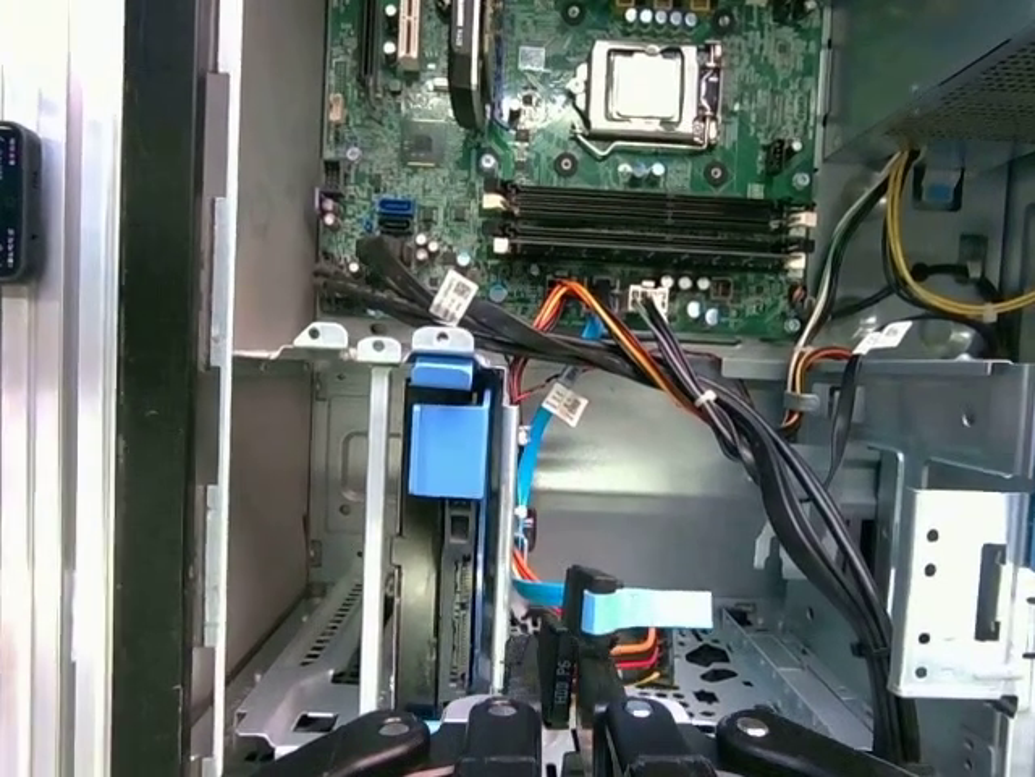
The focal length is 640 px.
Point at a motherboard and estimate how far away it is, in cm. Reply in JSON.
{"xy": [620, 146], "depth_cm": 31.5}
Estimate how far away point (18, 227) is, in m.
0.314
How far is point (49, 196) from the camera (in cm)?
32.4
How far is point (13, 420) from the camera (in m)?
0.332
